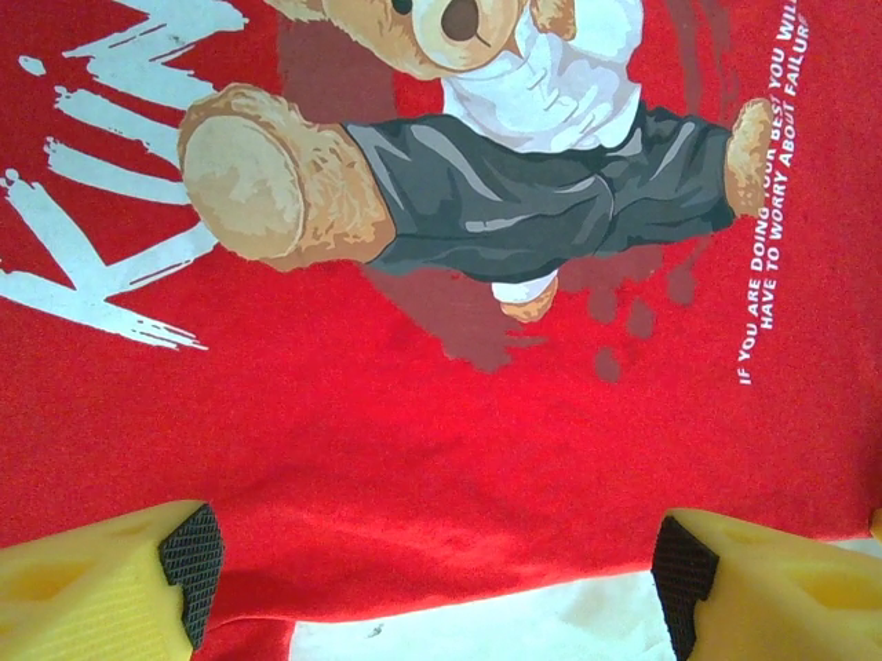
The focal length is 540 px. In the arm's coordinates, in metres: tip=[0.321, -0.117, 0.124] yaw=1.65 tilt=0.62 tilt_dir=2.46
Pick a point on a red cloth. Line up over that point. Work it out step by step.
Red cloth: pixel (381, 475)
Where the gripper would land: (300, 427)
Offset right in the picture ≈ 0.029 m
Offset up in the picture ≈ -0.020 m
Picture right, in the arm's axes = (cos(yaw), sin(yaw)) = (cos(1.65), sin(1.65)) = (-0.079, 0.997)
Picture up, in the arm's axes = (-sin(yaw), cos(yaw)) = (-0.997, -0.079)
Move = offset right × picture right + offset up × picture up = 0.029 × (-0.079, 0.997) + (-0.020) × (-0.997, -0.079) = (0.018, 0.030) m
Target = tip + move = (0.321, -0.117) + (0.018, 0.030) = (0.339, -0.087) m
Length of the move = √(0.018² + 0.030²) = 0.035 m
Lined up before moving (within 0.02 m)? 0.035 ≥ 0.02, so no
